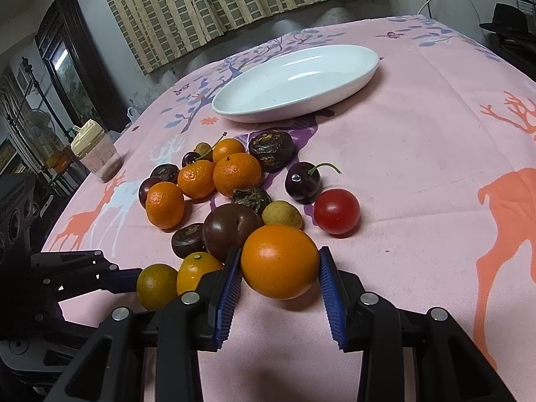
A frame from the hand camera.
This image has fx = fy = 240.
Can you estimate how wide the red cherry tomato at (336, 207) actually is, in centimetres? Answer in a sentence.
Width-wise, the red cherry tomato at (336, 207) comes in at 2.8 cm.
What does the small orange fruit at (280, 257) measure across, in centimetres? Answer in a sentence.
The physical width of the small orange fruit at (280, 257) comes out to 3.6 cm.
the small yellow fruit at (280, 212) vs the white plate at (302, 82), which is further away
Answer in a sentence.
Of the small yellow fruit at (280, 212) and the white plate at (302, 82), the one farther from the camera is the white plate.
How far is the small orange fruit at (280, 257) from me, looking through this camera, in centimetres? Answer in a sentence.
The camera is separated from the small orange fruit at (280, 257) by 10.1 cm.
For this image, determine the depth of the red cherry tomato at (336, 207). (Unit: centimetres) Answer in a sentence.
Measured from the camera, the red cherry tomato at (336, 207) is 13.9 cm away.
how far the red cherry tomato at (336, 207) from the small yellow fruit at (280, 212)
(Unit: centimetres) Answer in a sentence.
The actual distance between the red cherry tomato at (336, 207) and the small yellow fruit at (280, 212) is close to 3.7 cm.
